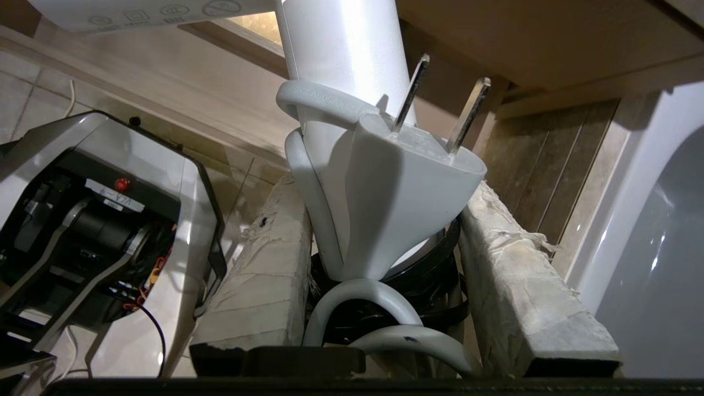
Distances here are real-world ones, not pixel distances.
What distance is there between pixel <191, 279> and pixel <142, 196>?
21.0 cm
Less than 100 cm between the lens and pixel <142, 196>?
Yes
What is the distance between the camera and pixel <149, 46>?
73.0 cm
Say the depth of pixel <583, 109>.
70.2 cm
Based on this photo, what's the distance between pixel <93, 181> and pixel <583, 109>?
101.2 cm
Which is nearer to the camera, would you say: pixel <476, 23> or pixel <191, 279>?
Pixel <476, 23>
